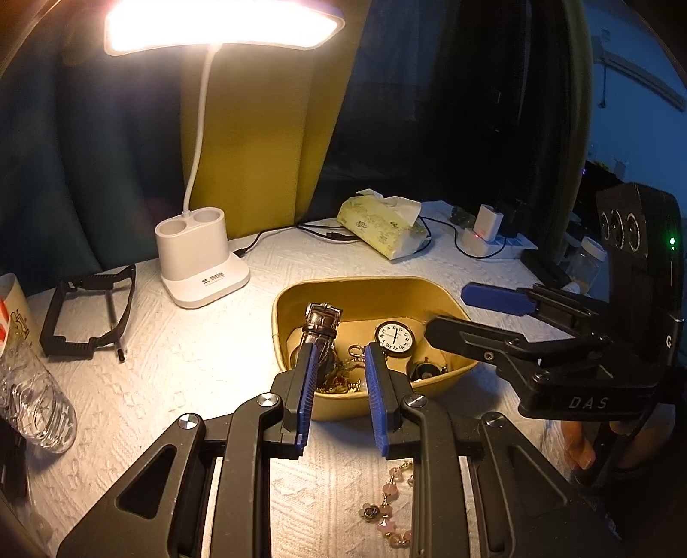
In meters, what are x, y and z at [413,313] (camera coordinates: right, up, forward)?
(0.077, -0.035, 0.274)

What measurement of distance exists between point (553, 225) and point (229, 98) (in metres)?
1.050

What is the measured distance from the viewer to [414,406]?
2.96 inches

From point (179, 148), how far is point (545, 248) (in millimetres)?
1130

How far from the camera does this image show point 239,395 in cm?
18.7

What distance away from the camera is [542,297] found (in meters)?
0.150

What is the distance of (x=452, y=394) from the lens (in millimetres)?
211

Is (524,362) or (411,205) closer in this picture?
(524,362)

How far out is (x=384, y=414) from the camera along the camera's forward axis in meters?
0.074

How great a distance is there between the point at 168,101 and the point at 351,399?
0.376 m

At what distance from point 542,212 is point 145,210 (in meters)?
1.139

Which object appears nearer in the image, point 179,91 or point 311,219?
point 179,91

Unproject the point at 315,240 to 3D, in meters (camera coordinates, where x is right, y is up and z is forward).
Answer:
(-0.040, 0.062, 0.408)

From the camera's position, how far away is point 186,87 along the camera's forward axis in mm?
217

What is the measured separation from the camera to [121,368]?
172 millimetres

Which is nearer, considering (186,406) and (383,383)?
(383,383)

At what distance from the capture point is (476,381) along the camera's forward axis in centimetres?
22.3

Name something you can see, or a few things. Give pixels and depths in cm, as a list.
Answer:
- gold tray (434,289): 25.3 cm
